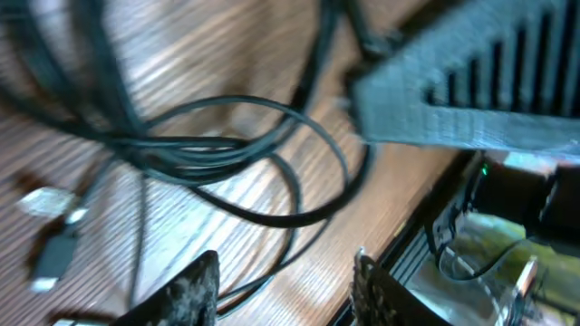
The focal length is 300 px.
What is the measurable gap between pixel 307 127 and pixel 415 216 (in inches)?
8.45

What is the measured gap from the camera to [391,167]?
0.285 m

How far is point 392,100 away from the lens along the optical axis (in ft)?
0.219

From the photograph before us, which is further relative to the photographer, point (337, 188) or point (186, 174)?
point (337, 188)

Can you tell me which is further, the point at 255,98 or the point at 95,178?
the point at 255,98

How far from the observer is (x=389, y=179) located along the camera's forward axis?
29.0cm

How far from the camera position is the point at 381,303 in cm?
6.9

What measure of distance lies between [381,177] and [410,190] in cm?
6.8

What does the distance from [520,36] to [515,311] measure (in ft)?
4.824

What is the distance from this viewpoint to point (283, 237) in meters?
0.220

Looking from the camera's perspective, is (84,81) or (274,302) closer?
(84,81)

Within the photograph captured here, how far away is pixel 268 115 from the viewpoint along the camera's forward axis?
180mm

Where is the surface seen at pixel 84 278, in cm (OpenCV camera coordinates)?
(-10.0, 5.6, 14.2)

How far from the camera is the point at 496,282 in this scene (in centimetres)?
116.7

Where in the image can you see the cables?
[195, 148]

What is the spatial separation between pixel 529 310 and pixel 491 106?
1.547m

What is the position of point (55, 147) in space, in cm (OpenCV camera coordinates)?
(-9.7, -0.7, 12.0)

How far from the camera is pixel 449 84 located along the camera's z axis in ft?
0.218
